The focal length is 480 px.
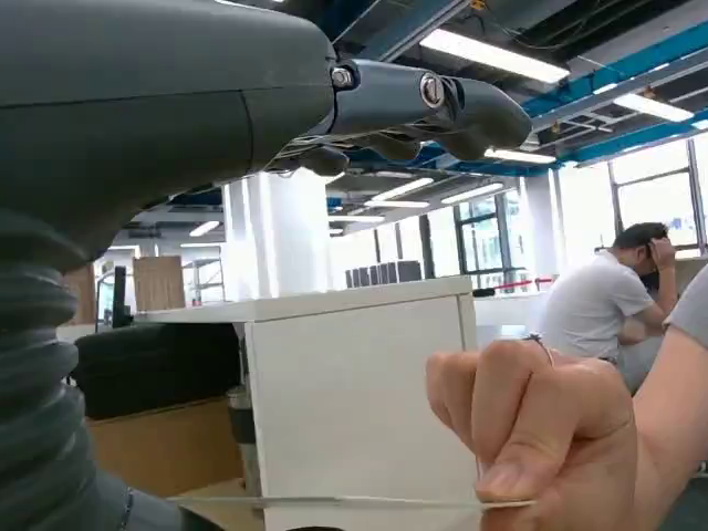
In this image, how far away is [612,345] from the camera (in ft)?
5.992

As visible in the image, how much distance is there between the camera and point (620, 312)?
70.25 inches

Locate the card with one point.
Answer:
(358, 502)

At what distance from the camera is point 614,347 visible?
72.12 inches

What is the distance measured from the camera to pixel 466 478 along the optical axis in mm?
411
